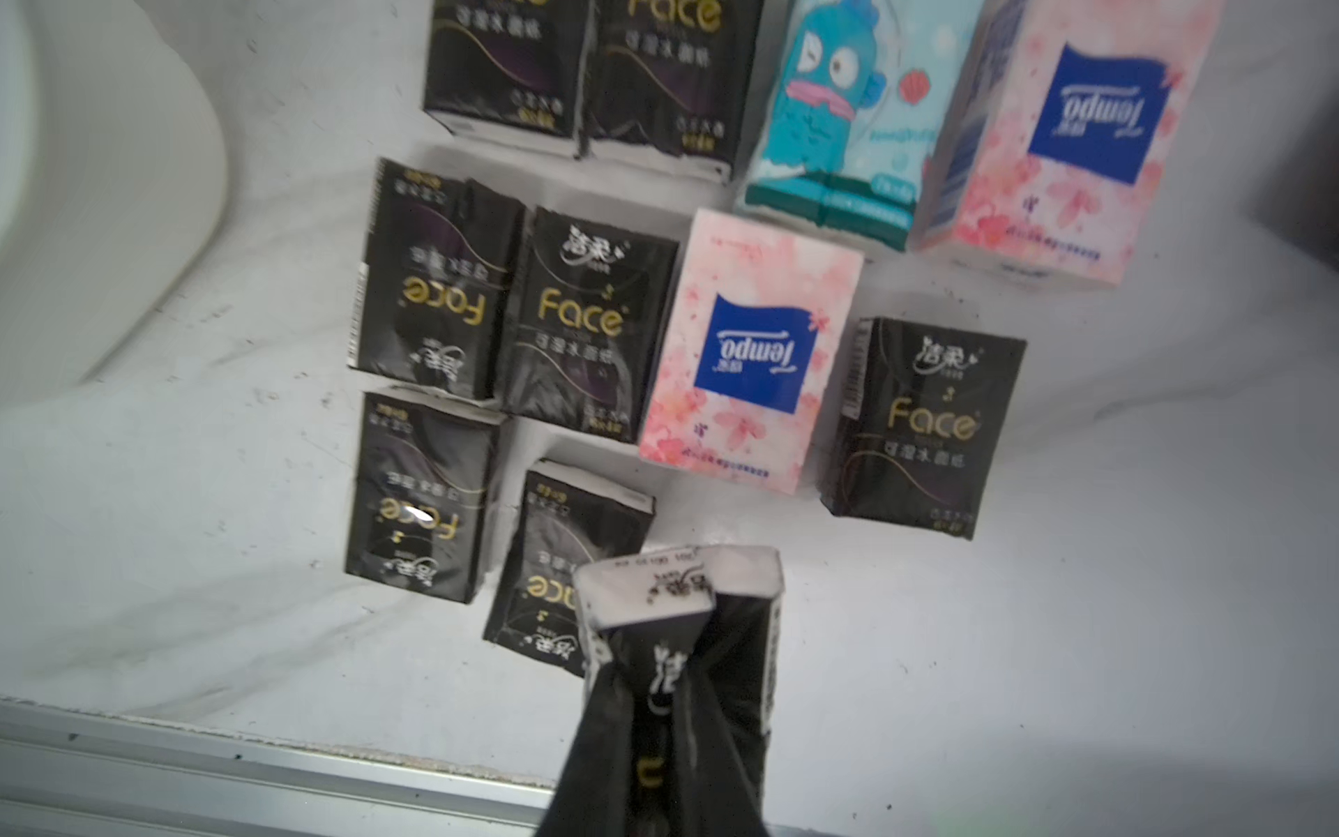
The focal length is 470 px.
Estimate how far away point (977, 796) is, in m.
0.196
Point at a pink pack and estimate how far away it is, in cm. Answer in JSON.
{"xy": [750, 348], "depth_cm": 14.3}
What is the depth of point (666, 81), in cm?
13.8
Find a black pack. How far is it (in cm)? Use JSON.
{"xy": [549, 571], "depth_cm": 16.0}
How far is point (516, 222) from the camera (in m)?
0.148
